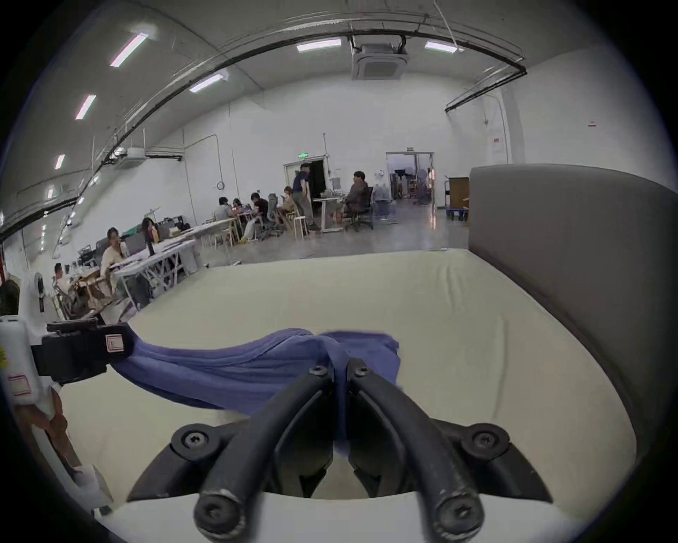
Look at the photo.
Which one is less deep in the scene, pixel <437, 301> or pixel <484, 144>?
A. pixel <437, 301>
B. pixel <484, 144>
A
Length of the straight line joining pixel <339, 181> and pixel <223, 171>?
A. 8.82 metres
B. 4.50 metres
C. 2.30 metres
B
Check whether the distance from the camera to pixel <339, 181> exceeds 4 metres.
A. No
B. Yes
B
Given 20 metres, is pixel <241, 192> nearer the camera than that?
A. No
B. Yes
B
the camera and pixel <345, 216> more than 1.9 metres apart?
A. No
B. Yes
B
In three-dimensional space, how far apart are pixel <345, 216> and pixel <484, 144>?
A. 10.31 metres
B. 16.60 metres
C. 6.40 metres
C
